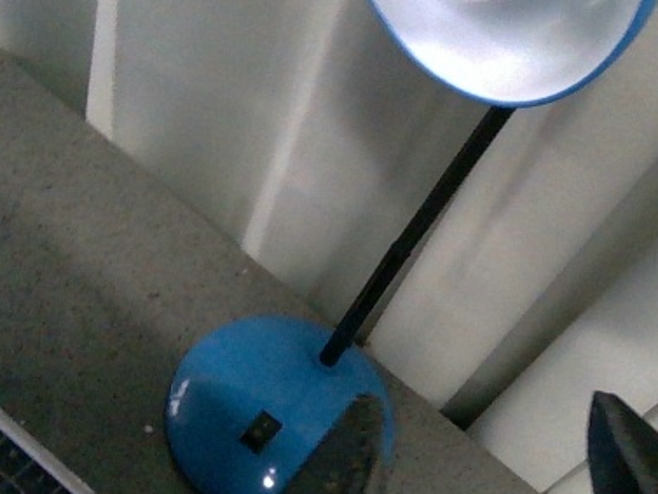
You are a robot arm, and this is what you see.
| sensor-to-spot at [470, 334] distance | 17 inches |
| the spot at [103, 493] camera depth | 15 inches |
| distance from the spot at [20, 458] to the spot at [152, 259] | 6 inches |
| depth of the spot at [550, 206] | 13 inches |
